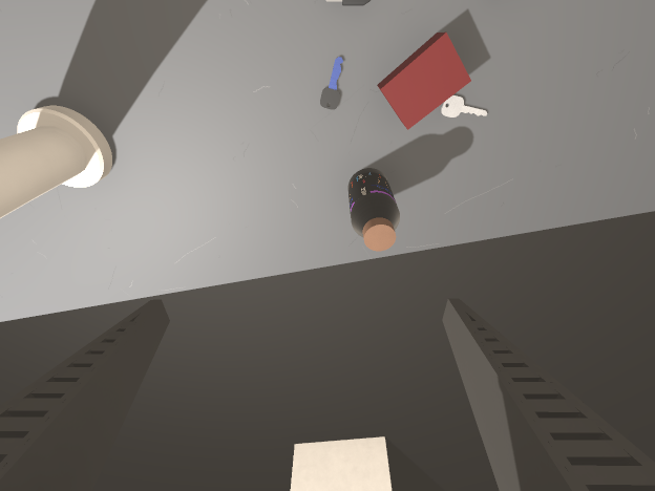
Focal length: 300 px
1. The key at pixel (332, 90): less than 0.23 metres from camera?
1: Yes 2: No
2
2. Need depth of the bottle at pixel (373, 209) from the camera.
1: 0.442 metres 2: 0.295 metres 3: 0.663 metres
2
3. Say which is nearer to the lens: the spot at (8, 336) or the block at pixel (424, 80).
1: the block at pixel (424, 80) 2: the spot at (8, 336)
1
4. Checking: how far is the spot at (202, 211) from my camera right now?
1: 0.405 metres 2: 0.206 metres
1
5. Check which of the spot at (126, 67) and the spot at (266, 438) is farther from the camera.
1: the spot at (126, 67) 2: the spot at (266, 438)
2
6. what depth is the spot at (386, 259) at
1: 0.665 metres 2: 1.422 metres
2
7. What's the distance from my viewpoint to the spot at (19, 6)?
1: 0.283 metres 2: 0.065 metres 3: 0.106 metres 4: 0.174 metres
1
8. Would you say the spot at (214, 14) lies more than 0.4 metres from where the camera is?
1: No 2: Yes
1
